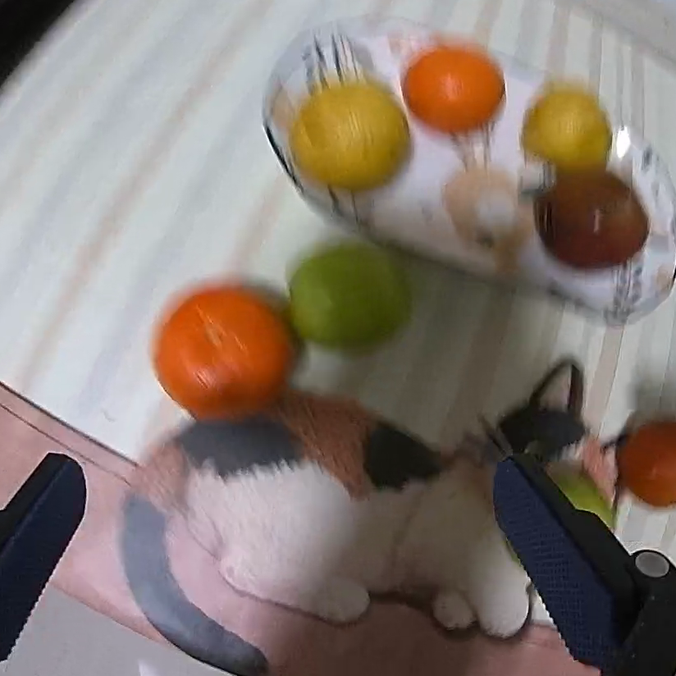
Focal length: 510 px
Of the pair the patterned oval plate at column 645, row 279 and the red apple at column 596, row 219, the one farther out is the patterned oval plate.
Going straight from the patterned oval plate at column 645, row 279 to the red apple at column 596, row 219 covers 7.8 centimeters.
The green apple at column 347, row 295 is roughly 5.9 centimeters across.
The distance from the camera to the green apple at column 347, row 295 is 21.8 centimeters.
